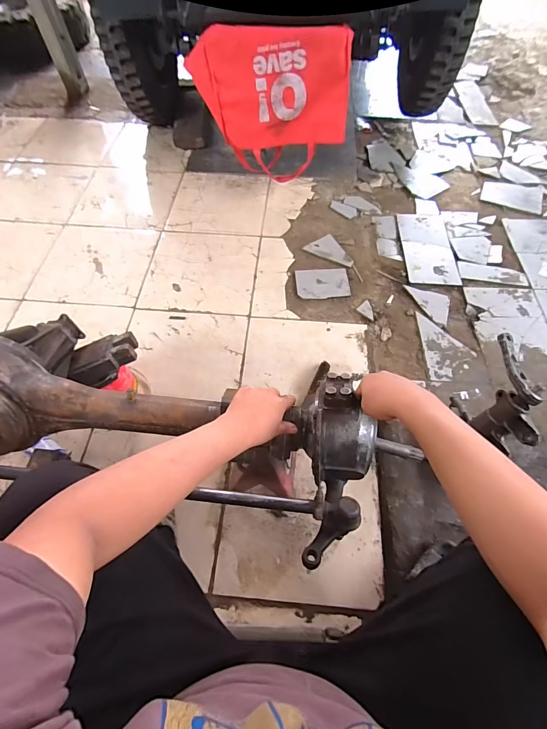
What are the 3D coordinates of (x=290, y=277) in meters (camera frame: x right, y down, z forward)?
(0.061, -0.311, 1.244)

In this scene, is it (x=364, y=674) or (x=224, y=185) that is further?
(x=224, y=185)

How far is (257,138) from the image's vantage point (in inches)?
48.84

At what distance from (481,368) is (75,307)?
1.309m

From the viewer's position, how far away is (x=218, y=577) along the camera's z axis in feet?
2.602

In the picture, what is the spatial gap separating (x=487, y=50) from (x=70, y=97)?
2.169m

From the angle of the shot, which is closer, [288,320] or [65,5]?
[288,320]

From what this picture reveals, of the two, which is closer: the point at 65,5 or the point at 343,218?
the point at 343,218

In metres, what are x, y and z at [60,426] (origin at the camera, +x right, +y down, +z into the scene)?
(-0.414, 0.121, 0.680)

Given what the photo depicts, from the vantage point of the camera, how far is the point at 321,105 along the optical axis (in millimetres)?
1152

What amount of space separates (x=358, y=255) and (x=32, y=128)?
4.918ft

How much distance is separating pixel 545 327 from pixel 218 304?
1.065m

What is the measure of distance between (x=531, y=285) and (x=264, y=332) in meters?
0.925

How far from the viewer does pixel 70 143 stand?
4.983 ft

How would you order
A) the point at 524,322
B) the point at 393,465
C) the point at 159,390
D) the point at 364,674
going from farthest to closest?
the point at 524,322 > the point at 159,390 > the point at 393,465 > the point at 364,674

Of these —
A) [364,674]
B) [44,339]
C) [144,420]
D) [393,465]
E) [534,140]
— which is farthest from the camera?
[534,140]

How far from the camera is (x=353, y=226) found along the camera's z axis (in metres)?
1.352

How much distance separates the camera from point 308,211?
1.379 meters

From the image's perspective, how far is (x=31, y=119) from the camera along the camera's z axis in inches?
60.07

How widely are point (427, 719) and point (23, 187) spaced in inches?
74.89

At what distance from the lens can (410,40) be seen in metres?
1.394

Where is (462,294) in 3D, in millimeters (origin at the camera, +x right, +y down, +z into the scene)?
(645, -239, 1194)

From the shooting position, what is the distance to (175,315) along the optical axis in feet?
3.797
